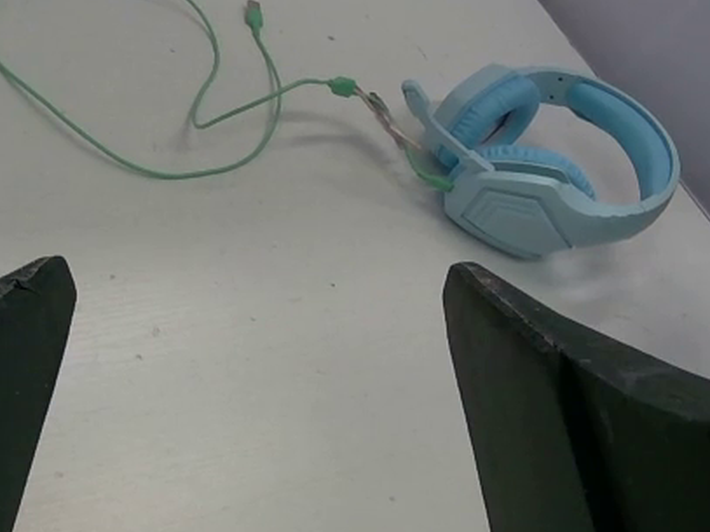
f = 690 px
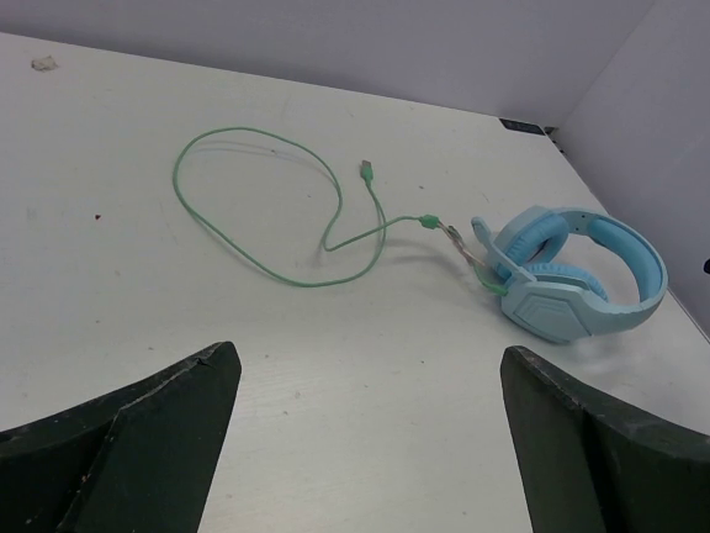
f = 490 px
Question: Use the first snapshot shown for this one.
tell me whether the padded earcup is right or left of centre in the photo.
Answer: right

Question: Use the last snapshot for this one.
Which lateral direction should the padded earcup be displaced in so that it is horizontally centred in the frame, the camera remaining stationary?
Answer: left

